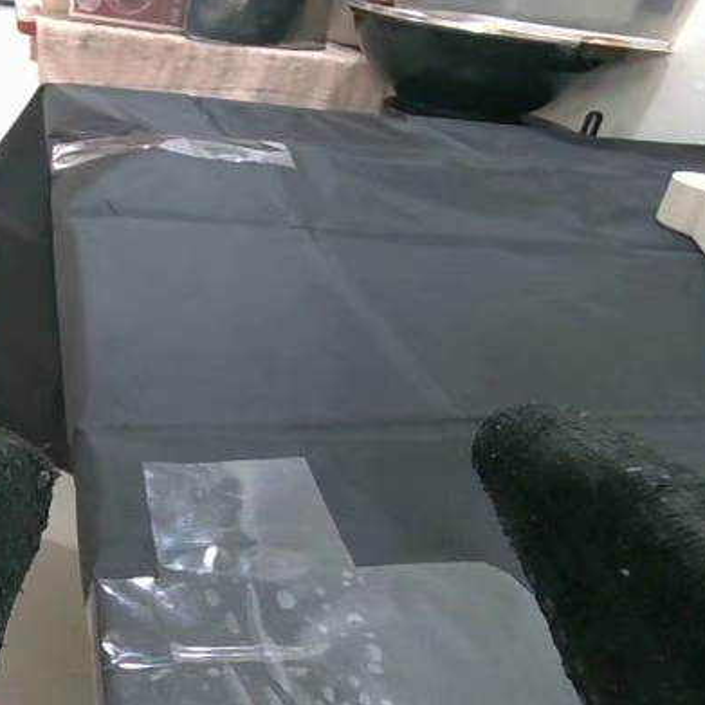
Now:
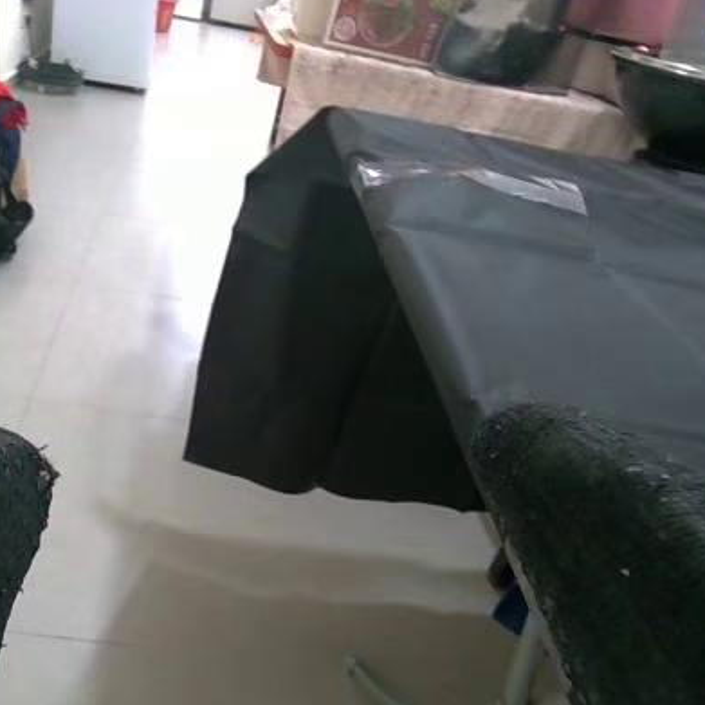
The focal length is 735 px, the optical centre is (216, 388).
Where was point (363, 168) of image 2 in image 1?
[56, 151]
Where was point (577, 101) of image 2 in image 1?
[334, 54]
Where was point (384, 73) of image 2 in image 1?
[137, 42]
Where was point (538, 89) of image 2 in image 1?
[294, 45]
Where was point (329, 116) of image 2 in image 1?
[43, 95]
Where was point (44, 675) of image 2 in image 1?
out of view
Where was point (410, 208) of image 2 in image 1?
[92, 191]
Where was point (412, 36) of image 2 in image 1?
[158, 2]
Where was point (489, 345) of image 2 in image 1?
[128, 345]
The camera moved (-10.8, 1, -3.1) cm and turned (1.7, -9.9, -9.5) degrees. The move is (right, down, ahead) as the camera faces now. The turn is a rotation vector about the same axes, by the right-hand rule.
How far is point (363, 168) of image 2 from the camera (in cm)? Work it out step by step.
In image 1: (56, 151)
Lens distortion: small
Corrected for the turn = (56, 151) rotated by (-1.7, 9.9, 9.5) degrees = (224, 167)
Shift in x = 224 − 363 = -139 px
Pixels from centre = 224 − 216 = 8 px
Depth = (focal length × move right − pixels from centre × move ahead) / shift = (735 × (-10.8) − 8 × (-3.1)) / (-139) = (-7938 − (-24.8)) / (-139) = -7913.2 / (-139) = 56.9 cm
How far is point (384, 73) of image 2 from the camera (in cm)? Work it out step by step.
In image 1: (137, 42)
Lens distortion: small
Corrected for the turn = (137, 42) rotated by (-1.7, 9.9, 9.5) degrees = (320, 70)
Shift in x = 320 − 384 = -64 px
Pixels from centre = 320 − 216 = 104 px
Depth = (focal length × move right − pixels from centre × move ahead) / shift = (735 × (-10.8) − 104 × (-3.1)) / (-64) = (-7938 − (-322.4)) / (-64) = -7615.6 / (-64) = 119.0 cm
